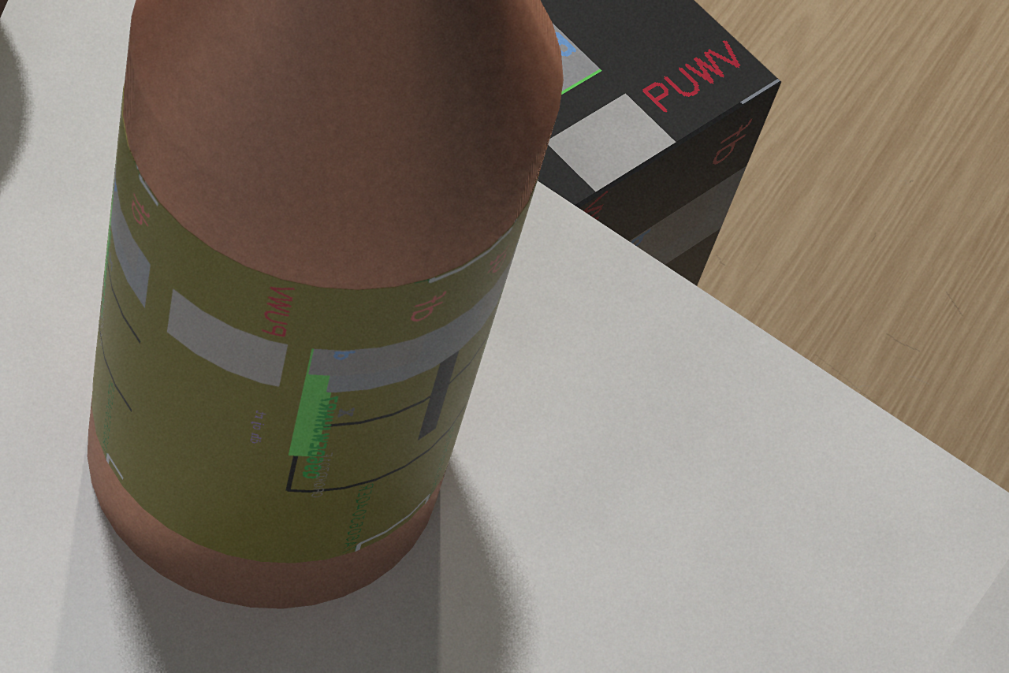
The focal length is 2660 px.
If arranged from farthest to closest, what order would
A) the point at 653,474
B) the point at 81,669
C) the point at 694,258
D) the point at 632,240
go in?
1. the point at 694,258
2. the point at 632,240
3. the point at 653,474
4. the point at 81,669

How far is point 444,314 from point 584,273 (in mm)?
110

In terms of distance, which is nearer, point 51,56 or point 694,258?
point 51,56

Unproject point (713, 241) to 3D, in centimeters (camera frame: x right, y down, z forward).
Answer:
(5.1, -2.3, 65.5)

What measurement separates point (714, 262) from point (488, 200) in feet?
1.626

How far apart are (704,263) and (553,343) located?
0.657 feet

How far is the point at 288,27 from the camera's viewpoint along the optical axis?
33.4 cm

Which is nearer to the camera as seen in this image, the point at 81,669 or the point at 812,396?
the point at 81,669

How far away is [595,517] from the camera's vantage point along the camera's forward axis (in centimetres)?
44.9

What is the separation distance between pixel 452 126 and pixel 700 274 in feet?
1.081

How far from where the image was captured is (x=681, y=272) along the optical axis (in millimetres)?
655

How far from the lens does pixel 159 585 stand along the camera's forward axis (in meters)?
0.426

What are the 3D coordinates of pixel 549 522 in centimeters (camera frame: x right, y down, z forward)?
(0.8, 3.1, 44.7)

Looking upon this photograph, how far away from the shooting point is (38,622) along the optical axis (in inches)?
16.49

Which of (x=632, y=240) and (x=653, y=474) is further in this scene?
(x=632, y=240)

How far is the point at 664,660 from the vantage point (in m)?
0.436

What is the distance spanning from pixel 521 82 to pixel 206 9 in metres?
0.042

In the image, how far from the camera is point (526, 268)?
0.476 m

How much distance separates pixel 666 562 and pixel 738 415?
34 millimetres

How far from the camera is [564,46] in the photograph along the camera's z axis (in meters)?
0.600

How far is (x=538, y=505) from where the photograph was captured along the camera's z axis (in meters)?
0.448

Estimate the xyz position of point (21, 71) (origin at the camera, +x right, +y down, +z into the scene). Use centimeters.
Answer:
(-8.7, -4.8, 48.1)

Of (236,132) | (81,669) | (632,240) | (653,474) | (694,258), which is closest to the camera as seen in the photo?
(236,132)
